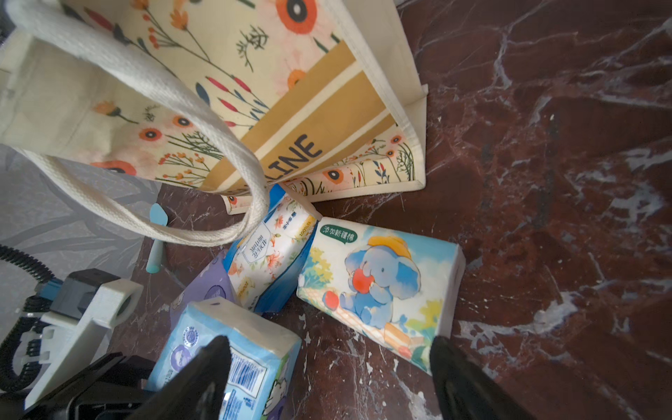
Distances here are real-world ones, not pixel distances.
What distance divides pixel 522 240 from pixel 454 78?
0.200m

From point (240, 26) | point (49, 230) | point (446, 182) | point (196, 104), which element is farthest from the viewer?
point (49, 230)

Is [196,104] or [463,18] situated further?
[463,18]

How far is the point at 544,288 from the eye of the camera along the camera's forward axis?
7.55 inches

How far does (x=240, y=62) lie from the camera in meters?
0.158

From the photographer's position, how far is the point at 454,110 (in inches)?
11.15

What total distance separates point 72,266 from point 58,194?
0.565 ft

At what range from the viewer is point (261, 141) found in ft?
0.690

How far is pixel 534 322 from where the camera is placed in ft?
0.619

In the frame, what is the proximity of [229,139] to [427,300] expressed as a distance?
17.3 centimetres

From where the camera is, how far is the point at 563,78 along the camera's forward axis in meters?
0.232

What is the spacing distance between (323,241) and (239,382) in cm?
13.3

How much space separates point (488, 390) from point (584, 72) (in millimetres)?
306

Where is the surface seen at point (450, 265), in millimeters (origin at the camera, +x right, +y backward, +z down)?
(94, -182, 39)

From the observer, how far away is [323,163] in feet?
0.845

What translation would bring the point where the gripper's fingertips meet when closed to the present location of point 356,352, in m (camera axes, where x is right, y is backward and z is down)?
(0.030, -0.159, 0.091)

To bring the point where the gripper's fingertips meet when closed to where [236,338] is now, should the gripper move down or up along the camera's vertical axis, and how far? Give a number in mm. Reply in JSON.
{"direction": "down", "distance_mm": 47}

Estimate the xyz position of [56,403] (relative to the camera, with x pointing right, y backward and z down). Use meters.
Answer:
(-0.194, -0.168, 0.128)

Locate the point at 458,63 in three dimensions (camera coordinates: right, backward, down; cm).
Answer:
(16.6, -30.0, -17.5)

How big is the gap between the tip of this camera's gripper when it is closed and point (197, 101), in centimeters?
12.6

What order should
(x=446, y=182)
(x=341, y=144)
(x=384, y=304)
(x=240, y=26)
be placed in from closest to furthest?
1. (x=240, y=26)
2. (x=384, y=304)
3. (x=341, y=144)
4. (x=446, y=182)

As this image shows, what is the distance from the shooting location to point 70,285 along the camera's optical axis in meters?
0.185

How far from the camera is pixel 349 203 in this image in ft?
1.056

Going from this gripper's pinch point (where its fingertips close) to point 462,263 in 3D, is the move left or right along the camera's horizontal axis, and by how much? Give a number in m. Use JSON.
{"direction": "right", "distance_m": 0.116}

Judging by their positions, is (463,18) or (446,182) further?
(463,18)

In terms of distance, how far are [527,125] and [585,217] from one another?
0.315ft

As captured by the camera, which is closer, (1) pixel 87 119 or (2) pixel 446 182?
(1) pixel 87 119
